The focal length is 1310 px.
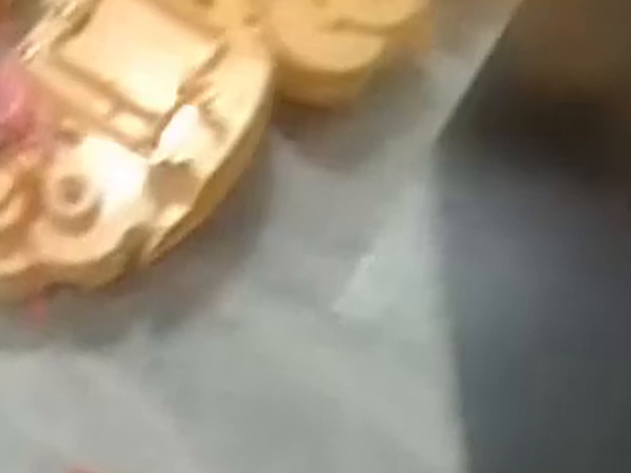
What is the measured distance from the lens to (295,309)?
37.3cm

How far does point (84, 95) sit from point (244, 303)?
2.91 inches

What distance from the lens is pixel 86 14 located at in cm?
36.0

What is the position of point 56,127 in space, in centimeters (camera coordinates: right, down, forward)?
(-6.9, -2.9, 34.7)

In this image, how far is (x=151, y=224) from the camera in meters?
0.338

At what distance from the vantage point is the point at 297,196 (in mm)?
388

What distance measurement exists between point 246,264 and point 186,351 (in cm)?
3.3

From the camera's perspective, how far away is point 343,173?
1.294 feet

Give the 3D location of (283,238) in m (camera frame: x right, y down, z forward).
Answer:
(-0.009, 0.001, 0.382)

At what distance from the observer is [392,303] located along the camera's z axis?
0.379 m

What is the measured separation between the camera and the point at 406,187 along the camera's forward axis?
1.299 feet

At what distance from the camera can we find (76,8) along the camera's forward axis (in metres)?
0.358

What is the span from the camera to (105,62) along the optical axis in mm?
361

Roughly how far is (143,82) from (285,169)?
2.09 inches

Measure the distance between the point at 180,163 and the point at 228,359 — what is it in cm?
5.8

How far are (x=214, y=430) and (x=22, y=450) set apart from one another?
0.166 ft

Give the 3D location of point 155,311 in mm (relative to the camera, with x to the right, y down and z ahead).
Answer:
(-44, 21, 361)

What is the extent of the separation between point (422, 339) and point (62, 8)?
0.447 feet
